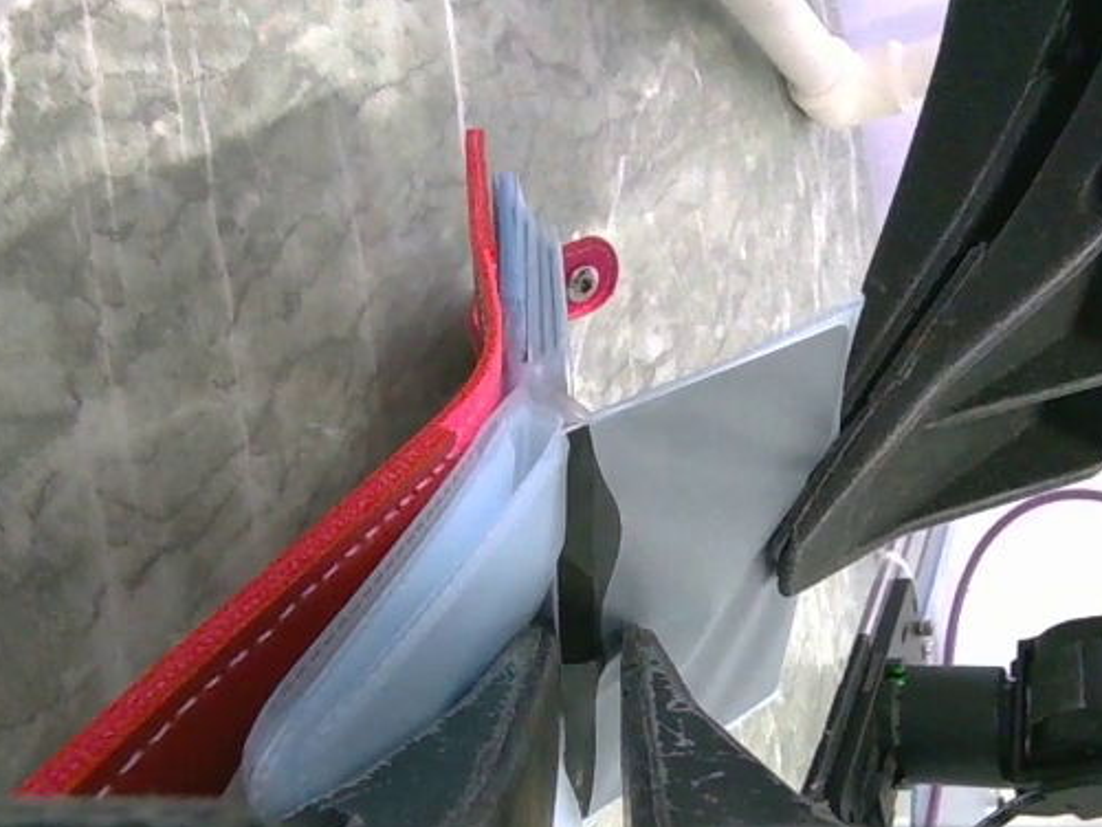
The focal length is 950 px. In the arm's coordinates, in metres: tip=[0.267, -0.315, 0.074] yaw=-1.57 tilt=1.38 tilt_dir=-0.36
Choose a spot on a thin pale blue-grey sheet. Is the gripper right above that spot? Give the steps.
Thin pale blue-grey sheet: at (700, 493)
Going straight down, the gripper lands at: (318, 661)
Offset right in the image ≈ 0.002 m
Offset up in the image ≈ 0.022 m
Image right, in the arm's axes = (cos(yaw), sin(yaw)) = (cos(-1.57), sin(-1.57)) = (0.001, -1.000)
Image up, in the arm's axes = (-sin(yaw), cos(yaw)) = (1.000, 0.001)
Move = offset right × image right + offset up × image up = 0.002 × (0.001, -1.000) + 0.022 × (1.000, 0.001) = (0.022, -0.002) m
Target = tip + move = (0.267, -0.315) + (0.022, -0.002) = (0.289, -0.317) m
Length of the move = √(0.022² + (-0.002)²) = 0.022 m
Lined up (within 0.02 m)? 0.022 ≥ 0.02, so no
